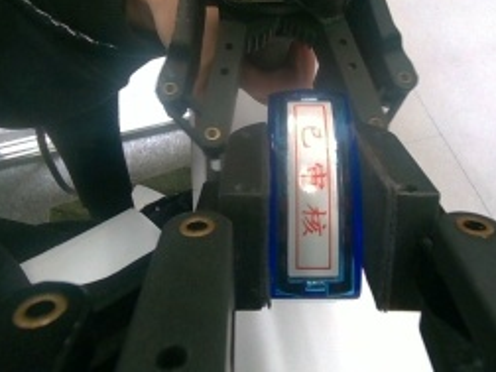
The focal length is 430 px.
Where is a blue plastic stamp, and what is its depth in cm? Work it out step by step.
Position in the image: (315, 187)
Opposite edges: (313, 91), (315, 296)
Span in pixels = sqrt((315 - 313)^2 + (296 - 91)^2) = 205 px
Actual span ≈ 4.7 cm
Distance = focal length * actual span / span in pixels = 430 * 4.7 / 205 = 9.9 cm
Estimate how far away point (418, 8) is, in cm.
45.1
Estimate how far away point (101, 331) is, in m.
0.063
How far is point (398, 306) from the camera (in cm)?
7.9
